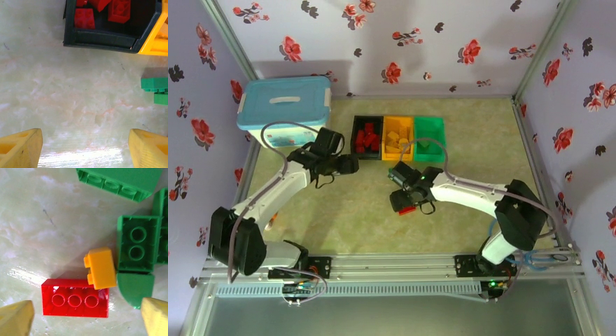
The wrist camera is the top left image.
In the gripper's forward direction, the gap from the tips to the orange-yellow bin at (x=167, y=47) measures 15.8 cm.
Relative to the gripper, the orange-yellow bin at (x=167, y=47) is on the right.
